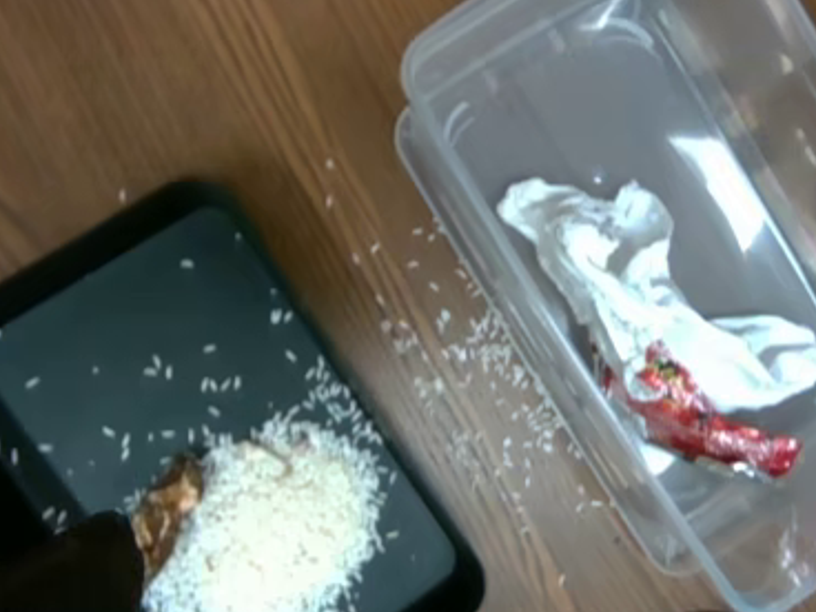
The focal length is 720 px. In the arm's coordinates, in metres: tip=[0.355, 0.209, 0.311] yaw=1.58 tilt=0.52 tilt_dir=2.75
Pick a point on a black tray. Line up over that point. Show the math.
Black tray: pixel (21, 375)
Going straight down, the gripper lands at: (364, 368)
Error right in the picture ~ -0.176 m
Error up in the picture ~ -0.001 m
Picture right, in the arm's axes = (cos(yaw), sin(yaw)) = (cos(1.58), sin(1.58)) = (-0.009, 1.000)
Picture up, in the arm's axes = (-sin(yaw), cos(yaw)) = (-1.000, -0.009)
Move = error right * picture right + error up * picture up = -0.176 * (-0.009, 1.000) + (-0.001) * (-1.000, -0.009) = (0.003, -0.176) m
Target = tip + move = (0.355, 0.209) + (0.003, -0.176) = (0.358, 0.033) m
Distance to move = sqrt(0.003**2 + (-0.176)**2) = 0.176 m
Lined up already (within 0.02 m)? 0.176 >= 0.02, so no
